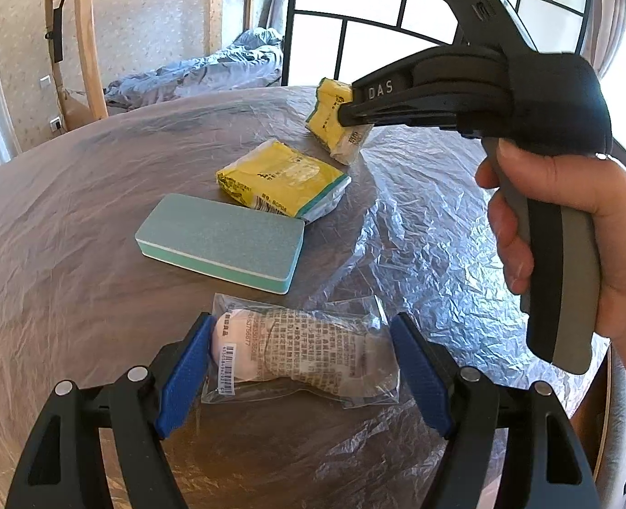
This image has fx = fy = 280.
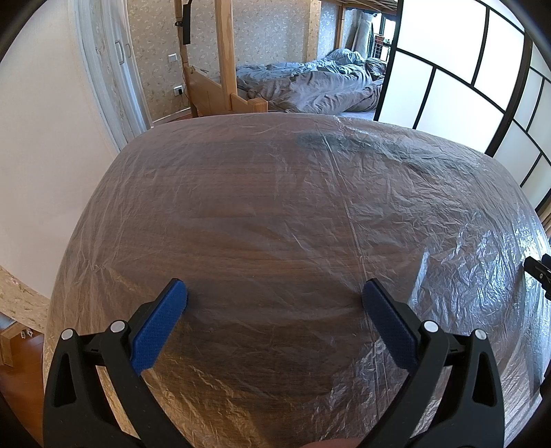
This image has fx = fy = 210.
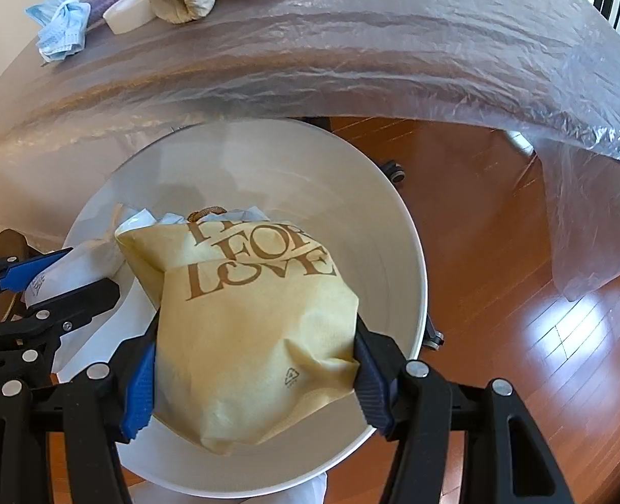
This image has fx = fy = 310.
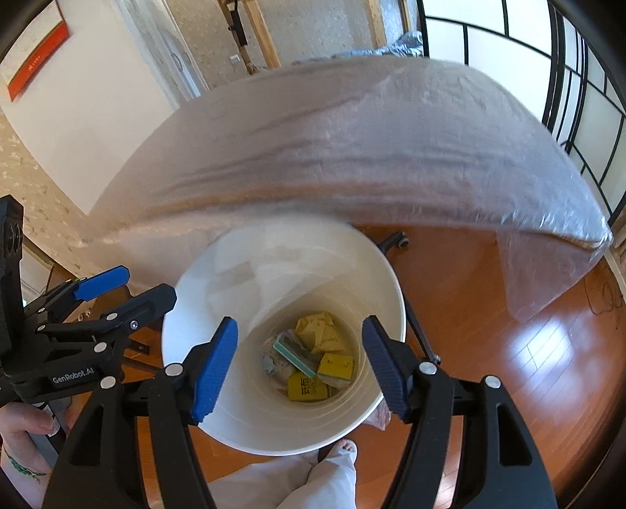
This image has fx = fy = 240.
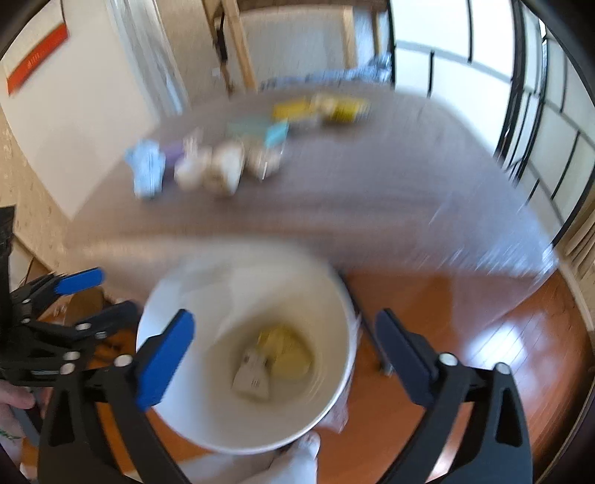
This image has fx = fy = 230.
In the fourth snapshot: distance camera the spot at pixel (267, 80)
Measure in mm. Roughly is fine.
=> Estimated at 353 millimeters.
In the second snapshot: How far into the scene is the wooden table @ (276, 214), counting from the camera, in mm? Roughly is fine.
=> Looks like 143 millimeters.
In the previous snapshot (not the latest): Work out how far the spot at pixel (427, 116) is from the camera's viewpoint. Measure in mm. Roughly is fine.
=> Estimated at 176 millimeters.
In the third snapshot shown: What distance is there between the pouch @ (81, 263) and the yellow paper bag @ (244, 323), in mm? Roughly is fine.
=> They're about 96 millimeters apart.
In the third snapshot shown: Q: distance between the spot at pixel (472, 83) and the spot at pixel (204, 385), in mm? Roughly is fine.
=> Roughly 132 millimeters in a straight line.
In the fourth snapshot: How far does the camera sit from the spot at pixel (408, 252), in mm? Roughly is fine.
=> Its depth is about 1068 millimeters.
